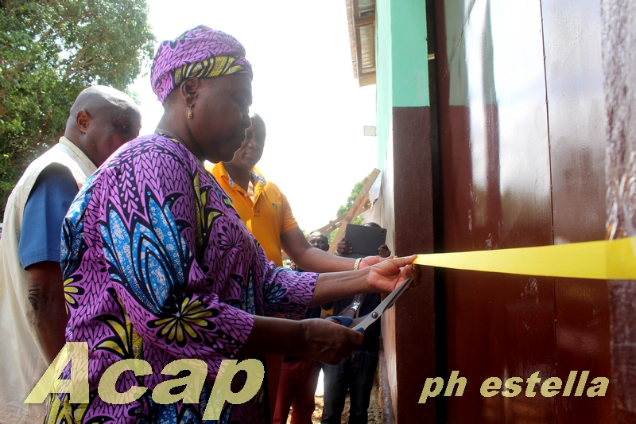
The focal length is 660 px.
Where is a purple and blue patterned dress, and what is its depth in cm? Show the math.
Location: (165, 282)
Edge pixels: (151, 137), (177, 423)
Size in the image = √((177 − 151)² + (423 − 137)²) = 287 px
Real size ≈ 60.7 cm
Distance from the camera = focal length × real size ÷ size in the image = 660 × 60.7 ÷ 287 = 139.6 cm
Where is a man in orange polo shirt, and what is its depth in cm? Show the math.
Location: (272, 221)
Edge pixels: (250, 116), (272, 412)
Size in the image = √((272 − 250)² + (412 − 116)²) = 297 px
Real size ≈ 118.3 cm
Distance from the camera = focal length × real size ÷ size in the image = 660 × 118.3 ÷ 297 = 262.9 cm
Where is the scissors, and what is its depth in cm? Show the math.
Location: (374, 313)
Edge pixels: (347, 326), (412, 282)
Size in the image = √((412 − 347)² + (326 − 282)²) = 78 px
Real size ≈ 19.7 cm
Distance from the camera = focal length × real size ÷ size in the image = 660 × 19.7 ÷ 78 = 166.7 cm
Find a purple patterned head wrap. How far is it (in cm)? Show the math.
Location: (196, 59)
Edge pixels: (150, 71), (243, 47)
Size in the image = √((243 − 150)² + (71 − 47)²) = 96 px
Real size ≈ 22.4 cm
Distance from the camera = focal length × real size ÷ size in the image = 660 × 22.4 ÷ 96 = 154.0 cm
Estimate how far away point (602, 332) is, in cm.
116.6
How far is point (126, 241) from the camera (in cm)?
133.7
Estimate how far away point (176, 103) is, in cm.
155.0
